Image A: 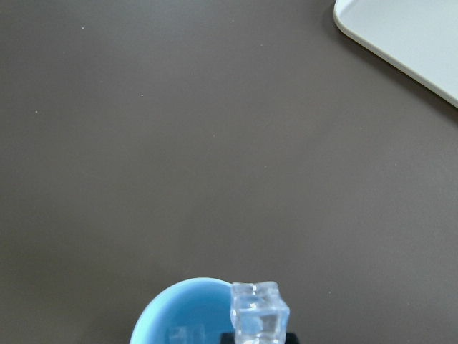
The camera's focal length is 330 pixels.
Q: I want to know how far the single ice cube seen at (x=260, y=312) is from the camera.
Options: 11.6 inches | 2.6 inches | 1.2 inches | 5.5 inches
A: 5.5 inches
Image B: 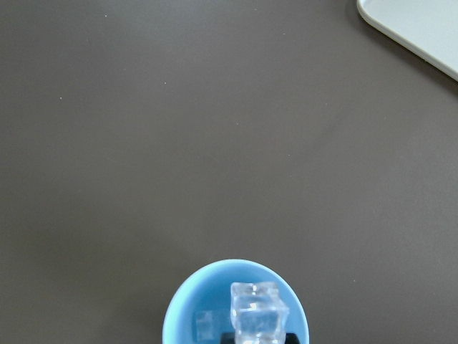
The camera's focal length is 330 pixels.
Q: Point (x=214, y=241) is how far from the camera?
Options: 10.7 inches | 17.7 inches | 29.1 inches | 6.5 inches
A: 10.7 inches
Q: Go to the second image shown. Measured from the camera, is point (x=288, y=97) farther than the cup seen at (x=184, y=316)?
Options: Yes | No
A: Yes
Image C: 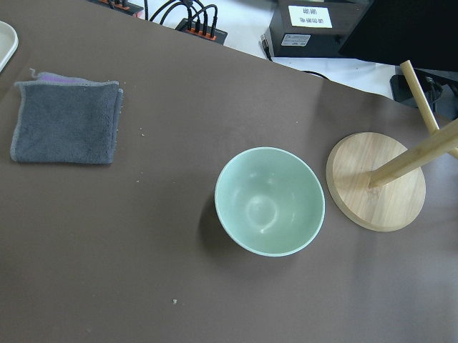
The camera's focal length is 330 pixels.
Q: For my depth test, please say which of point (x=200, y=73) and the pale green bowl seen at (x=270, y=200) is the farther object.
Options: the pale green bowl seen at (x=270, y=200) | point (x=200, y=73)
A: point (x=200, y=73)
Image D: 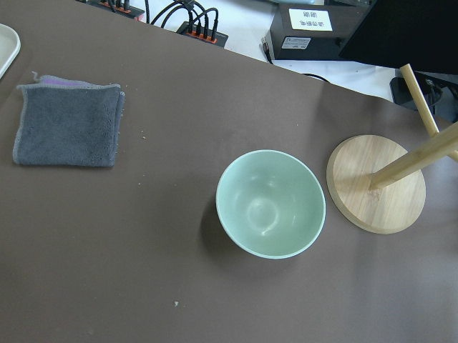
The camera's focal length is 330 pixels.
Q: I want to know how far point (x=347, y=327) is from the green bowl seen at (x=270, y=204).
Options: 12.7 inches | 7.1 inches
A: 7.1 inches
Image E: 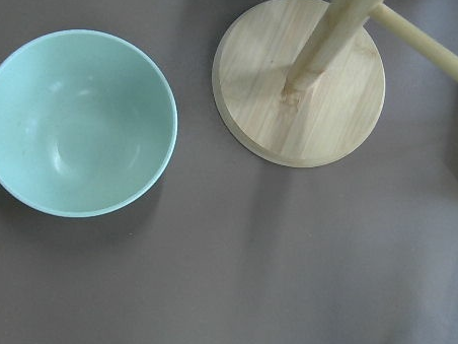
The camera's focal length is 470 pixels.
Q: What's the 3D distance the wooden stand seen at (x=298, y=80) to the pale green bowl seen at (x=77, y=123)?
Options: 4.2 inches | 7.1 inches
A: 7.1 inches
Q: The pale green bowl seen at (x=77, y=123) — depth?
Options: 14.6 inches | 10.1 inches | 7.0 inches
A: 14.6 inches
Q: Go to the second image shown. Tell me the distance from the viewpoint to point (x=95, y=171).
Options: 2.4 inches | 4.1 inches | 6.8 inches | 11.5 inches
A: 11.5 inches
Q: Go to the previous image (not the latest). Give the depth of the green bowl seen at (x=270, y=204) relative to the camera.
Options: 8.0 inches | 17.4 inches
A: 17.4 inches
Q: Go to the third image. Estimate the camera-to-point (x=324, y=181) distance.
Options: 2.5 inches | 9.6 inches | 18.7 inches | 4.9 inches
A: 18.7 inches
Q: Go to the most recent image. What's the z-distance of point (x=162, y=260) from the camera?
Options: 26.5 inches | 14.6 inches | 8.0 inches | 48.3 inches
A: 14.6 inches
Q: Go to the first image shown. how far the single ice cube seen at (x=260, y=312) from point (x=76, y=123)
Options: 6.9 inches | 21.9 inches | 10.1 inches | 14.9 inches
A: 10.1 inches
